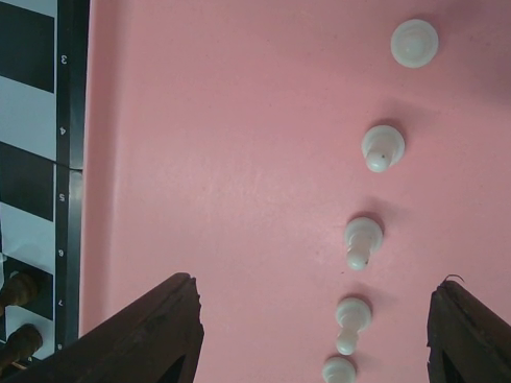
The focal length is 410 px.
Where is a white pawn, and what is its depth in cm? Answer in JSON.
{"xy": [353, 312], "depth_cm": 17.6}
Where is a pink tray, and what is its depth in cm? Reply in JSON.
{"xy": [244, 70], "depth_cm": 16.0}
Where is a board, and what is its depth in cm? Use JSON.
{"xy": [33, 20], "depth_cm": 16.2}
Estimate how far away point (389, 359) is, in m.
0.186
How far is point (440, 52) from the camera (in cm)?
14.1
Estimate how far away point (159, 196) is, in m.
0.189
